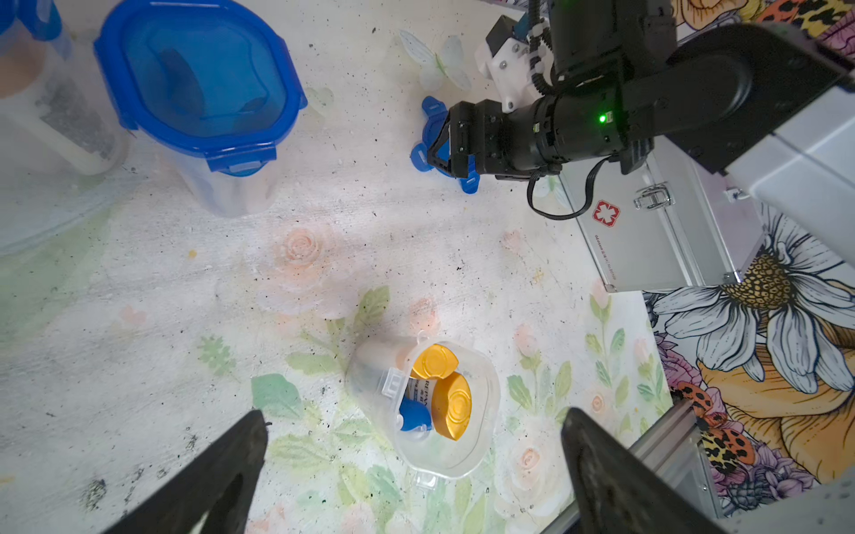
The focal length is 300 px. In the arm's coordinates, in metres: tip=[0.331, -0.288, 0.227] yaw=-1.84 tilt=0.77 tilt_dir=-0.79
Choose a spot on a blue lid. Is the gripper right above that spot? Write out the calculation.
Blue lid: at (199, 92)
Where the gripper would land: (319, 353)
Gap right in the image: about -0.086 m
Gap up in the image: about 0.137 m
Image right, in the arm's axes = (cos(yaw), sin(yaw)) = (cos(-1.84), sin(-1.84)) = (-0.266, -0.964)
Image up, in the arm's axes = (-sin(yaw), cos(yaw)) = (0.964, -0.266)
Move = gap right * image right + gap up * image up = -0.086 * (-0.266, -0.964) + 0.137 * (0.964, -0.266) = (0.155, 0.046) m
New position = tip + move = (0.331, -0.288) + (0.155, 0.046) = (0.486, -0.242) m
Distance to move = sqrt(0.155^2 + 0.046^2) = 0.162 m
Lined up (within 0.02 m)? 0.162 >= 0.02, so no
